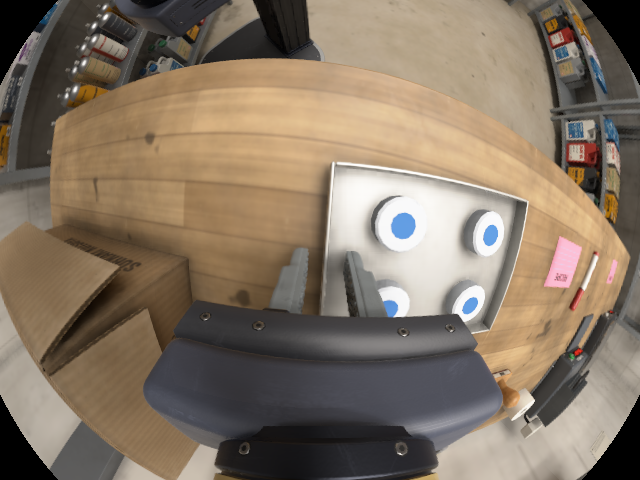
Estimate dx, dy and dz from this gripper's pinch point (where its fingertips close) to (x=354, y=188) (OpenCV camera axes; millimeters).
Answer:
(21, -55, -7)

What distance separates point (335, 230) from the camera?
0.540 ft

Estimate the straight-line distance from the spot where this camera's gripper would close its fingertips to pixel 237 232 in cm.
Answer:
7.7

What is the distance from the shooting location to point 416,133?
14.6cm

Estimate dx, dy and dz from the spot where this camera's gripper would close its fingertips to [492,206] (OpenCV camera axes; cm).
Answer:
(16.0, -4.8, -0.6)

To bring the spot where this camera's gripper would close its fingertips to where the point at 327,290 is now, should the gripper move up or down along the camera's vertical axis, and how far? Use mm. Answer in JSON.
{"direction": "down", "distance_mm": 27}

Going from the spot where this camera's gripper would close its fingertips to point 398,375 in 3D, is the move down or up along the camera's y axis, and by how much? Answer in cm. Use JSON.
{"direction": "down", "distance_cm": 2.2}

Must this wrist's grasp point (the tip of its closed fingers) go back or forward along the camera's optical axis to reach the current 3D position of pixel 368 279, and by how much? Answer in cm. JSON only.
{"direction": "back", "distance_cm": 4.1}

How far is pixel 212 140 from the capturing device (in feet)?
0.486

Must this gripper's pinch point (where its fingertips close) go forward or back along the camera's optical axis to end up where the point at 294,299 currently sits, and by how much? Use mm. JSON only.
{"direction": "back", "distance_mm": 61}

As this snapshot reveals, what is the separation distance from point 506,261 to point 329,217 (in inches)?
7.80

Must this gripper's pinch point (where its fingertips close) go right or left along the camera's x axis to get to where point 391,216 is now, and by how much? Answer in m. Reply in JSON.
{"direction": "right", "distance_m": 0.045}

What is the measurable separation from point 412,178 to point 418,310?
0.123m

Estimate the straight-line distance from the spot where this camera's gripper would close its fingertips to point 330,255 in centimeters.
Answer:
0.9

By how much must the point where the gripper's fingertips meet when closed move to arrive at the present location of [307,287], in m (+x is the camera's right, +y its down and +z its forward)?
(-0.016, 0.025, 0.018)

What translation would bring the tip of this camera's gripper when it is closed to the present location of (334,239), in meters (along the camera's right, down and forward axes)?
(0.007, -0.016, 0.003)

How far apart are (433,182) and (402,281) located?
0.290ft

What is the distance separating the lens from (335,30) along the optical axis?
76.8cm

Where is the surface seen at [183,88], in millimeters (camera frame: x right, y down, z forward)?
(-125, -139, 133)

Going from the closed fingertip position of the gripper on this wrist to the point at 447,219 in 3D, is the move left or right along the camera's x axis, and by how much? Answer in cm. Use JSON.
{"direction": "right", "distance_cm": 10.5}
